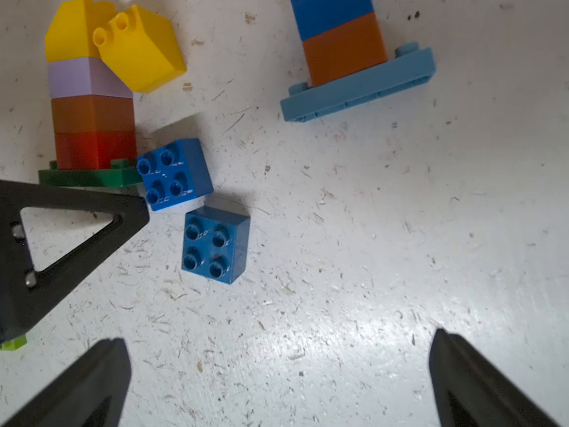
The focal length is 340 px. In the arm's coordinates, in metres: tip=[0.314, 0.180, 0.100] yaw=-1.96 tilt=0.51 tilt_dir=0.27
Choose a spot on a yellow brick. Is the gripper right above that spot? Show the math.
Yellow brick: at (136, 43)
Going straight down, the gripper lands at: (330, 255)
Offset right in the image ~ -0.102 m
Offset up in the image ~ 0.106 m
Image right, in the arm's axes = (cos(yaw), sin(yaw)) = (cos(-1.96), sin(-1.96)) = (-0.379, -0.925)
Image up, in the arm's axes = (-sin(yaw), cos(yaw)) = (0.925, -0.379)
Move = offset right * image right + offset up * image up = -0.102 * (-0.379, -0.925) + 0.106 * (0.925, -0.379) = (0.137, 0.054) m
Target = tip + move = (0.314, 0.180) + (0.137, 0.054) = (0.451, 0.234) m
Length of the move = sqrt(0.137**2 + 0.054**2) = 0.147 m
Lined up (within 0.02 m)? 0.147 >= 0.02, so no
